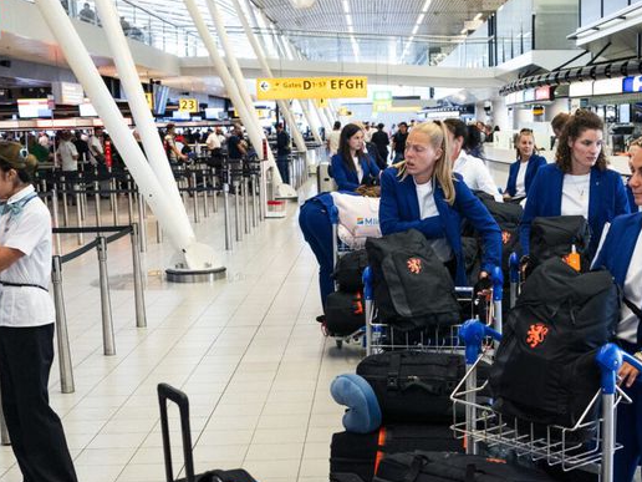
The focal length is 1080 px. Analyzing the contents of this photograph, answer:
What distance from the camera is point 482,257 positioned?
6941 mm

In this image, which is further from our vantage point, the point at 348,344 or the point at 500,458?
the point at 348,344

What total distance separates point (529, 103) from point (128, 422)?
2644 centimetres

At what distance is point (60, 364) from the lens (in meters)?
7.83

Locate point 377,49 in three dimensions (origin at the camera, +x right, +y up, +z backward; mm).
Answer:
(3565, 11647, -67347)

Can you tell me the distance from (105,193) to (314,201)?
1520 centimetres

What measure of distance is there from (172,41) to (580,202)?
3460cm

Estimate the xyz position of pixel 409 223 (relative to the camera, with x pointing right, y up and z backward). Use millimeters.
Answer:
(532, 102, -6443)

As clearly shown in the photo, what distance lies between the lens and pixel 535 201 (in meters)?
6.43

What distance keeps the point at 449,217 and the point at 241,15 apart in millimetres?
24121

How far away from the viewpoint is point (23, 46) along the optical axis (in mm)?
25017

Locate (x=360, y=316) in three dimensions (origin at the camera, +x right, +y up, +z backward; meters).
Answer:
(0.29, -0.56, -7.96)

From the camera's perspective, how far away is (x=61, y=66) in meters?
32.6

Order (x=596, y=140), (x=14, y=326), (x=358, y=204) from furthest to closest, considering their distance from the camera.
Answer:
1. (x=358, y=204)
2. (x=596, y=140)
3. (x=14, y=326)

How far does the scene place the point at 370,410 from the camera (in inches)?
190

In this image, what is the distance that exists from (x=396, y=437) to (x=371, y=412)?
6.3 inches

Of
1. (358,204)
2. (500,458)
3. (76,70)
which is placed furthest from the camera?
(76,70)

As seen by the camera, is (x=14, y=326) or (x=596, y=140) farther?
(x=596, y=140)

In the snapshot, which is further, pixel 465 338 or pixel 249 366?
pixel 249 366

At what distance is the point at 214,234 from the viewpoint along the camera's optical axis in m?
18.8

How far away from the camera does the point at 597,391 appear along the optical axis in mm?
3146

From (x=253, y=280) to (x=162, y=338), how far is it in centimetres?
354

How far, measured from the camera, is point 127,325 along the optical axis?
10313mm
